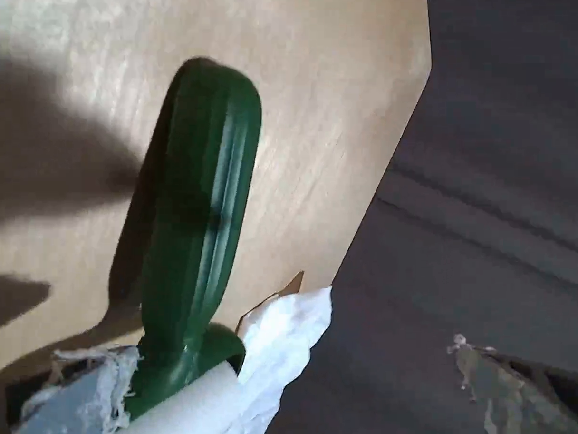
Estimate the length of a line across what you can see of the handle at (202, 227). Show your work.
True size ≈ 10.9 cm
Edges: (184, 386), (222, 66)
Size in the image = √((222 - 184)² + (386 - 66)²) = 322 px
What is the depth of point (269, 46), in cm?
17.8
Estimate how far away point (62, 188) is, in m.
0.118
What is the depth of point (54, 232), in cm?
12.2
